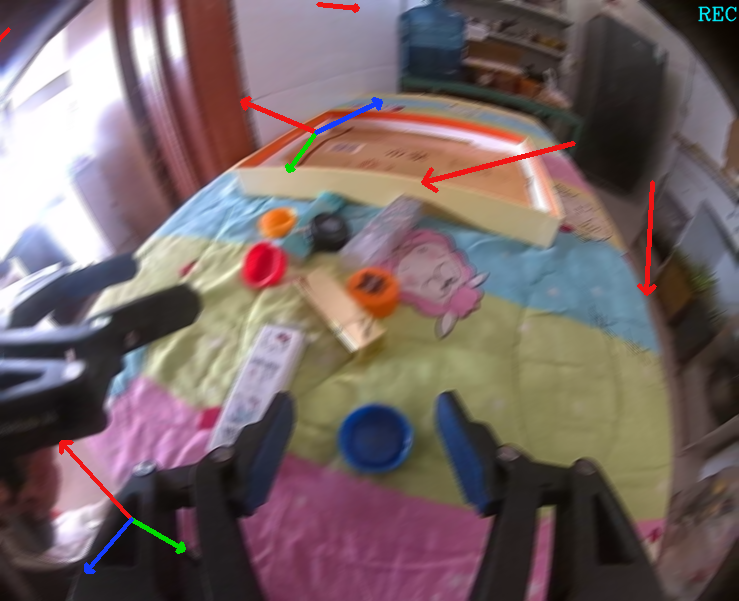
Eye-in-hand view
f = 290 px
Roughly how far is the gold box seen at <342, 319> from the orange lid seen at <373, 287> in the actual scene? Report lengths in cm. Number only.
3.0

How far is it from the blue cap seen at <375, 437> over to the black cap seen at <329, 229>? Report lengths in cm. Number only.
13.7

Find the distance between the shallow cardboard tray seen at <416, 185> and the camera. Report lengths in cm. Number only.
19.6

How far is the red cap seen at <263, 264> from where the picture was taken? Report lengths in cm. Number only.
18.1

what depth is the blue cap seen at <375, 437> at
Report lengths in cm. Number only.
11.9

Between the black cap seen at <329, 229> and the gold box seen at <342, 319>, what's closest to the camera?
gold box

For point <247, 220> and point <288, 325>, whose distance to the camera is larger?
point <247, 220>

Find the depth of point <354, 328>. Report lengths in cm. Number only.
13.8

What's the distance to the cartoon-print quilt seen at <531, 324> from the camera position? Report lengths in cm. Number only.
15.5

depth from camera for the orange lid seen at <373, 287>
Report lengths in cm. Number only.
15.9

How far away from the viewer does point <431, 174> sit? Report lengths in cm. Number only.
25.7

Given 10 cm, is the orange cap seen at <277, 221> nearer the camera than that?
no

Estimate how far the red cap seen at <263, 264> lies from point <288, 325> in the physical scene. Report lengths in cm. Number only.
5.3

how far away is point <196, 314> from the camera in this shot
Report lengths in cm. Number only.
10.5

